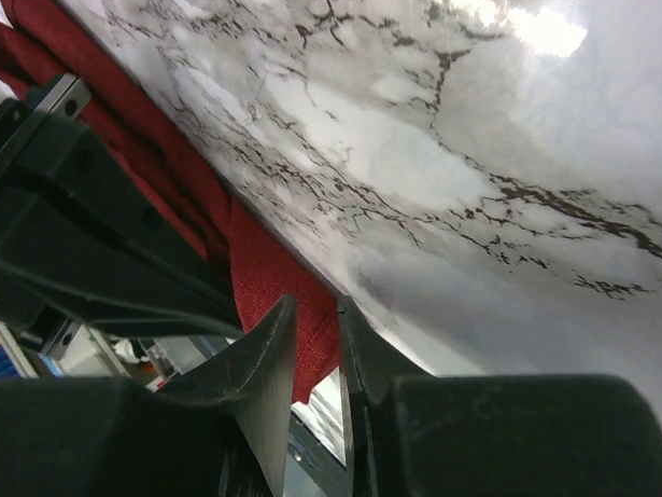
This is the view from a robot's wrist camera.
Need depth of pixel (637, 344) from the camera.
8.6 centimeters
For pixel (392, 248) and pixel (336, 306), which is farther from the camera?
Pixel (336, 306)
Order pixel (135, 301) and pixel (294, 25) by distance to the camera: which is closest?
Pixel (294, 25)
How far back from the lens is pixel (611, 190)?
7.4 centimeters
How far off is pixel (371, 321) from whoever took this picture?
16.4 centimeters
